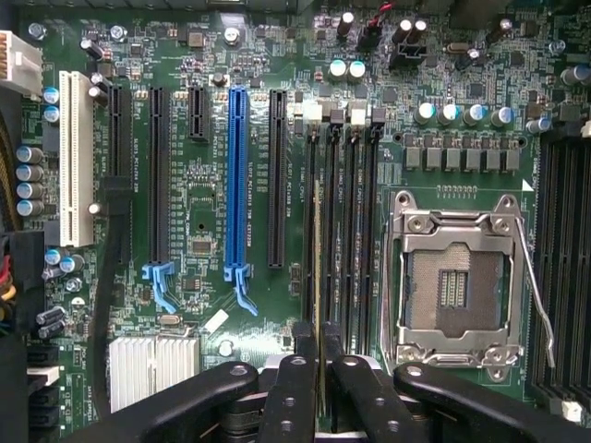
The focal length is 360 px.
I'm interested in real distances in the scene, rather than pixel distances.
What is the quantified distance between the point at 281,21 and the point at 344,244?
121 mm

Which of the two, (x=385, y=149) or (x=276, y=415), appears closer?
(x=276, y=415)

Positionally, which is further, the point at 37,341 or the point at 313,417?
the point at 37,341

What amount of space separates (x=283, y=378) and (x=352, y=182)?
118 millimetres

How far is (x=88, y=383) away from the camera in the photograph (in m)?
0.198

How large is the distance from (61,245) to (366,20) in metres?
0.193

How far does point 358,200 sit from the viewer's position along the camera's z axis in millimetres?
193

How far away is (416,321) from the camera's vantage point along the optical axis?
0.635 feet

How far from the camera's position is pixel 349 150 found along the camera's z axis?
7.43 inches

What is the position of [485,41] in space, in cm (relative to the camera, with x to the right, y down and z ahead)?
(10.1, -9.8, 19.0)

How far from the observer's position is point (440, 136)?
7.55 inches

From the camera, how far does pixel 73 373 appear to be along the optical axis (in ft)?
0.648

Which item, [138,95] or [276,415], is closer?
[276,415]

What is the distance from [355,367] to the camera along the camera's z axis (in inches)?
4.18

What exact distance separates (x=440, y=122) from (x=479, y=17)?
0.052 metres

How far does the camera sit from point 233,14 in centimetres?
18.8

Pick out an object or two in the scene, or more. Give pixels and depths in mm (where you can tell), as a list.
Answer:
- ram (318, 269)
- bare CPU socket (457, 286): 194 mm
- motherboard (213, 128): 191 mm

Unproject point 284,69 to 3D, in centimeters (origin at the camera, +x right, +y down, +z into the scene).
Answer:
(-0.5, -8.2, 19.0)
